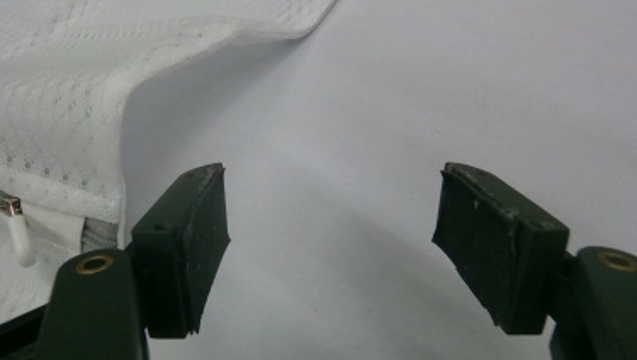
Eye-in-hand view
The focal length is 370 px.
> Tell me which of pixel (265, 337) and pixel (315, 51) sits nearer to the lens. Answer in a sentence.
That would be pixel (265, 337).
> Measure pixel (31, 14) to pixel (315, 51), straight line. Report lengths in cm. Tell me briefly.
About 18.3 cm.
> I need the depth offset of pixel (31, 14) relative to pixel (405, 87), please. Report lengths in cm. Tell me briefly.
5.0 cm farther.
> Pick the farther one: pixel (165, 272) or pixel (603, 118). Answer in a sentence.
I'd go with pixel (603, 118).
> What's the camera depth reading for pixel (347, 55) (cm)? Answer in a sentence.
I'd say 18.3 cm.
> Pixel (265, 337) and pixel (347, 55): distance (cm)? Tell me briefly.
Somewhere around 13.3 cm.
